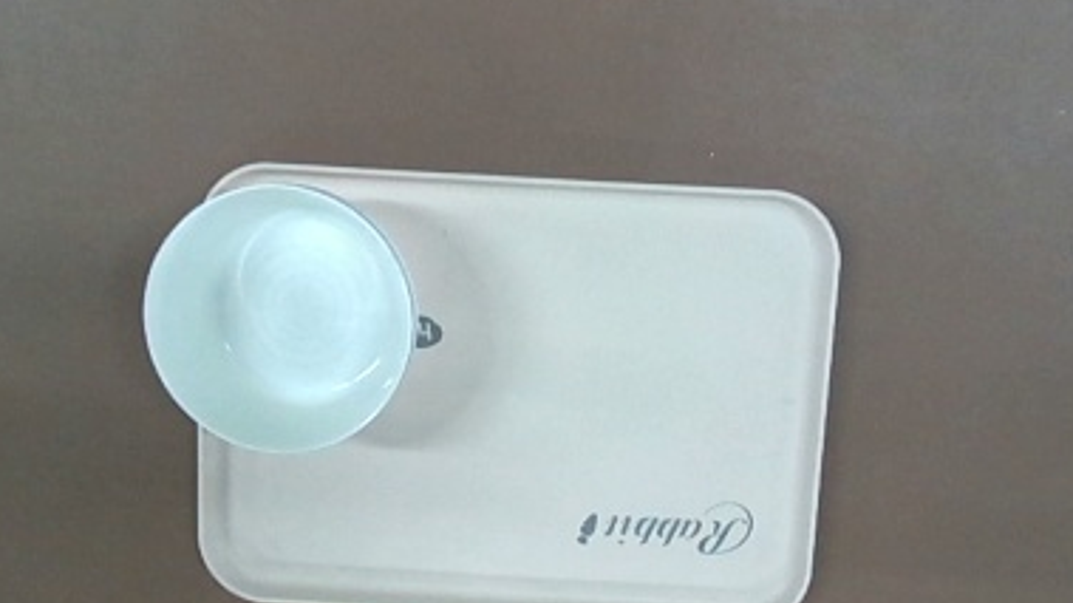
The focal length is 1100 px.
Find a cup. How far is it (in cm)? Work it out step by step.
Pixel: (284, 324)
Edges: (173, 233), (386, 403)
Apparent span = √((386 − 173)² + (403 − 233)²) = 273 px
True span ≈ 11.9 cm
Depth = focal length × true span ÷ apparent span = 1100 × 11.9 ÷ 273 = 47.9 cm
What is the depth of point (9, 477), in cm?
55.9
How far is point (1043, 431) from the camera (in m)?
0.541
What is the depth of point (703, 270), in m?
0.532
